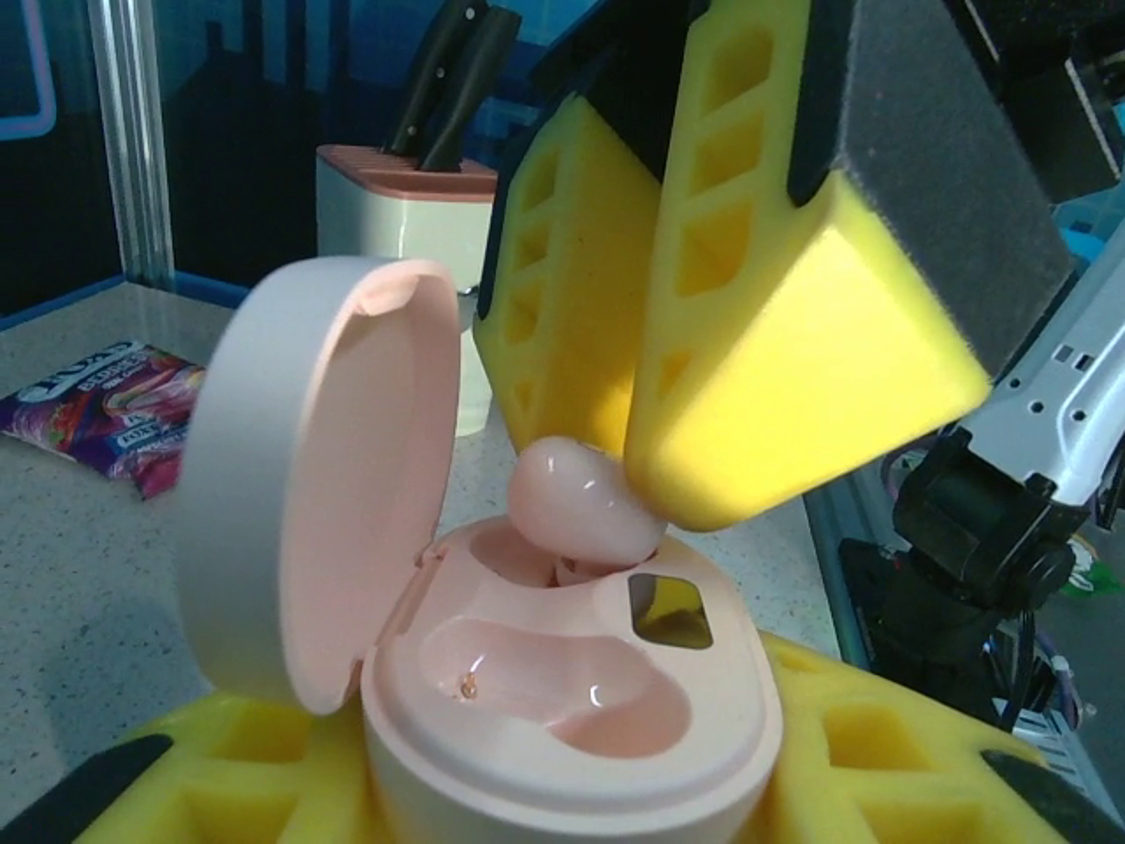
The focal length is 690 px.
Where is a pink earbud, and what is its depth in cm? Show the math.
Position in the image: (565, 493)
Edges: (512, 475), (659, 538)
Size in pixels = √((659 - 512)² + (538 - 475)²) = 160 px
Real size ≈ 1.9 cm
Depth = focal length × real size / size in pixels = 690 × 1.9 / 160 = 8.2 cm
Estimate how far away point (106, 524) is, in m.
0.415
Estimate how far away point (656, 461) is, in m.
0.075
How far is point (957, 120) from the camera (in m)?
0.075
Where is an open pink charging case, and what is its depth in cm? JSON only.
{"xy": [582, 704], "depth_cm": 6.4}
